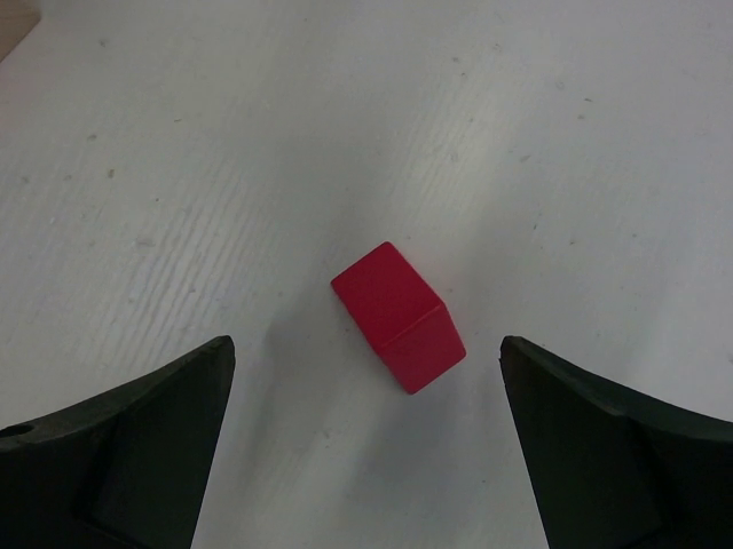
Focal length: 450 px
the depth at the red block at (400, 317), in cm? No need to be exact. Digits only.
16
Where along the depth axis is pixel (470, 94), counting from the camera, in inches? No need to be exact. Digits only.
7
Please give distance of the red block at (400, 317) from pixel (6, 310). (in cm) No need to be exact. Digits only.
15
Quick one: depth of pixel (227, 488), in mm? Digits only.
181
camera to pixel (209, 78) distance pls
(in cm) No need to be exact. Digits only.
18
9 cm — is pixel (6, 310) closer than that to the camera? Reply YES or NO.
NO.
